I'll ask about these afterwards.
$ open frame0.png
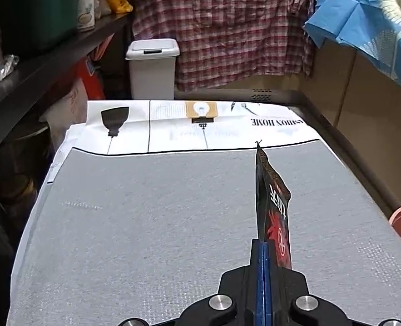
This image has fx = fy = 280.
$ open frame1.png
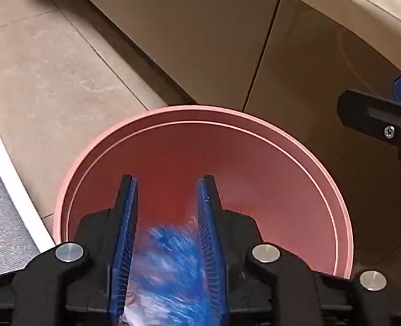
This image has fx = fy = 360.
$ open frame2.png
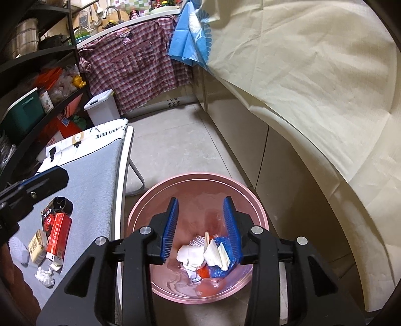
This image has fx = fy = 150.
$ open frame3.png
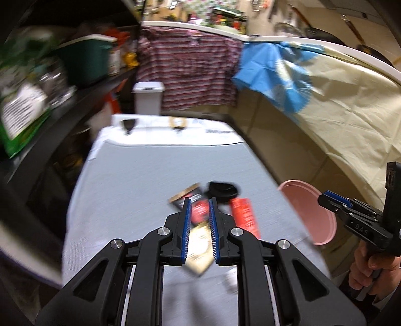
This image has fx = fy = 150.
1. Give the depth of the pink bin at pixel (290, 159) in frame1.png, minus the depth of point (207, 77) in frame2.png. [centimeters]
-31.3 cm
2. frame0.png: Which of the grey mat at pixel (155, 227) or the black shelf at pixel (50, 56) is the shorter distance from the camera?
The grey mat
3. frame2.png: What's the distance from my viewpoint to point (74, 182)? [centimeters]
Roughly 29.1 cm
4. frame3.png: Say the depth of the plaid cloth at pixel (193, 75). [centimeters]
Roughly 103.7 cm
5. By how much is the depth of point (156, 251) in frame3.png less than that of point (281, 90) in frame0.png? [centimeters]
125.9 cm
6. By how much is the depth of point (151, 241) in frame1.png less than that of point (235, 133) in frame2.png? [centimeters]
20.7 cm
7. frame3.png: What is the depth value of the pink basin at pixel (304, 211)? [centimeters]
Roughly 47.5 cm
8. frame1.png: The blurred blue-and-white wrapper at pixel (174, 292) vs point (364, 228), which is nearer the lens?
The blurred blue-and-white wrapper at pixel (174, 292)
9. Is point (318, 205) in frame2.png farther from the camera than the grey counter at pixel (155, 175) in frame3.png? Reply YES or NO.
NO
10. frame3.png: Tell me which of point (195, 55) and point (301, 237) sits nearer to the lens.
Point (301, 237)
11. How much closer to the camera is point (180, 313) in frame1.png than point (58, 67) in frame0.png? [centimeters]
13.6 cm
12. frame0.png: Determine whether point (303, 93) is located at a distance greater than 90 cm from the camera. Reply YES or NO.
YES
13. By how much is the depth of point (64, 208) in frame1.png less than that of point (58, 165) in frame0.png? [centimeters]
13.3 cm
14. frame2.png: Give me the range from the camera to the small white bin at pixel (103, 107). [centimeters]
Roughly 82.2 cm
